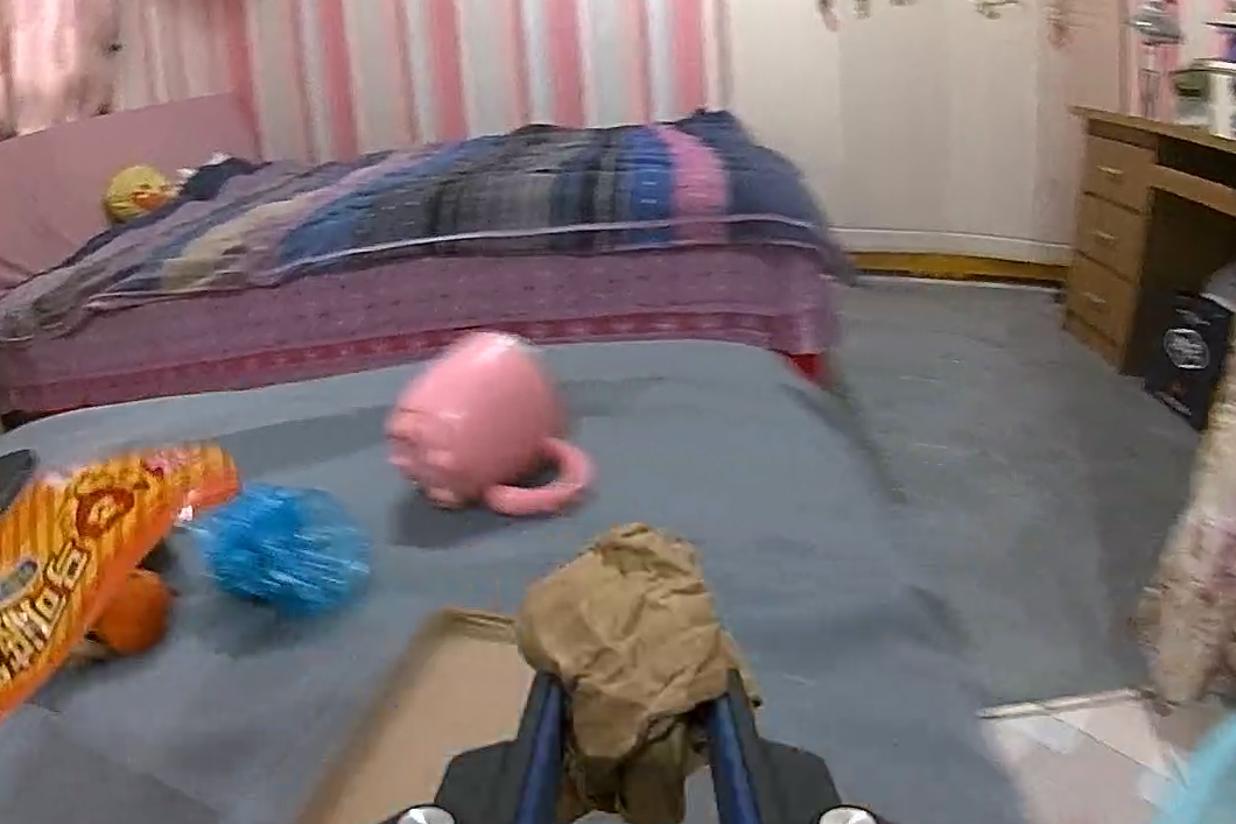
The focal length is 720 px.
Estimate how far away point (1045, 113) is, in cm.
204.1
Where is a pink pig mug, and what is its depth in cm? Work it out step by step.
Position in the image: (484, 415)
Endpoints: (441, 354), (517, 516)
Size in the image = √((517 - 441)² + (516 - 354)²) = 179 px
Real size ≈ 9.1 cm
Depth = focal length × real size / size in the image = 720 × 9.1 / 179 = 36.6 cm
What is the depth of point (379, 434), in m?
0.422
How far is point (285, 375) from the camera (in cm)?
128.0
